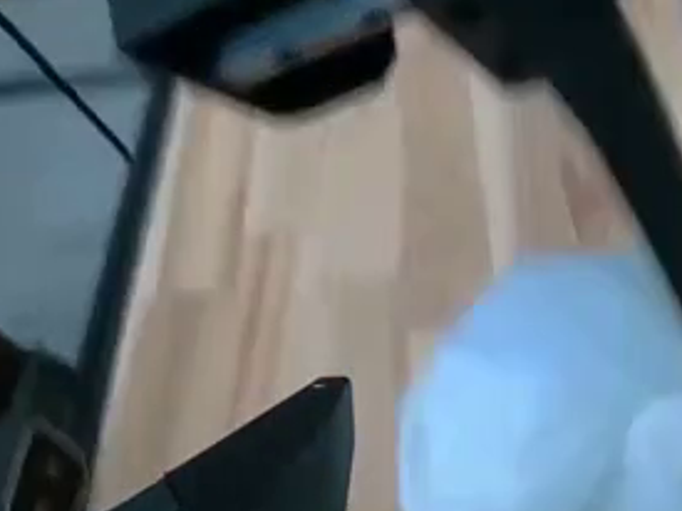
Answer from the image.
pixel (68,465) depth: 34.7cm
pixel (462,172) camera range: 45.1cm
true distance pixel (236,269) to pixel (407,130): 13.2cm
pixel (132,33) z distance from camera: 15.2cm
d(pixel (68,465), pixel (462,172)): 24.5cm
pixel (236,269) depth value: 43.5cm
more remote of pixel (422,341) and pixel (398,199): Pixel (398,199)
